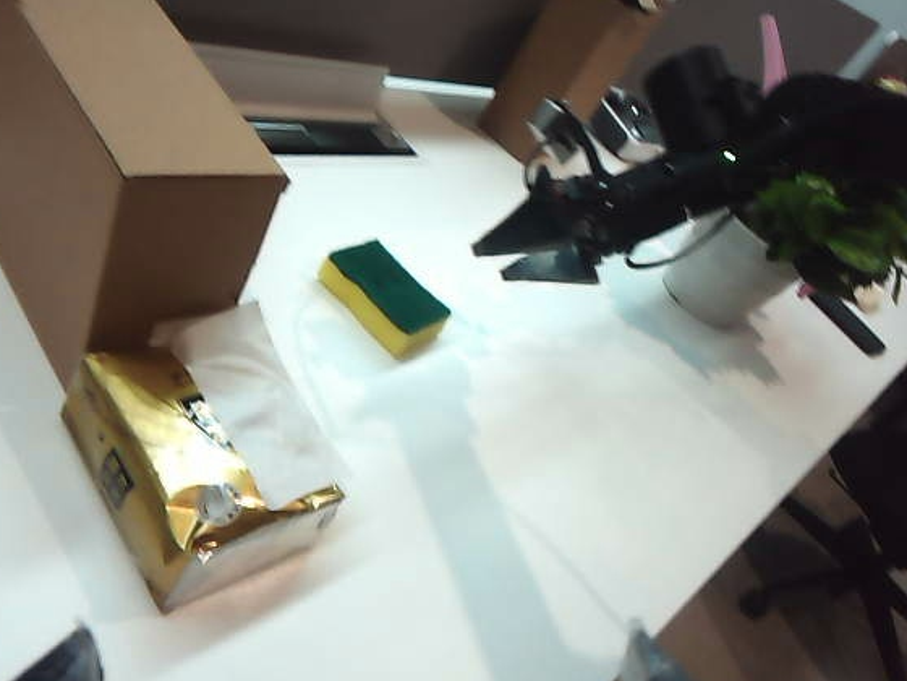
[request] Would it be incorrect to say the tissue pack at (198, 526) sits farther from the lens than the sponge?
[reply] Yes
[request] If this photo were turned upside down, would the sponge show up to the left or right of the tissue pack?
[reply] Left
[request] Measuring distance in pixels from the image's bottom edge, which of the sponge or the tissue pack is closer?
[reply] The tissue pack
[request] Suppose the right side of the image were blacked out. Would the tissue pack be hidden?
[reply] No
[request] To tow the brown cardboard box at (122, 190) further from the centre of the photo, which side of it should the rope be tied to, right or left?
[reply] Left
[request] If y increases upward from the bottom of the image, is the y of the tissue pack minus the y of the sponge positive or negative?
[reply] Negative
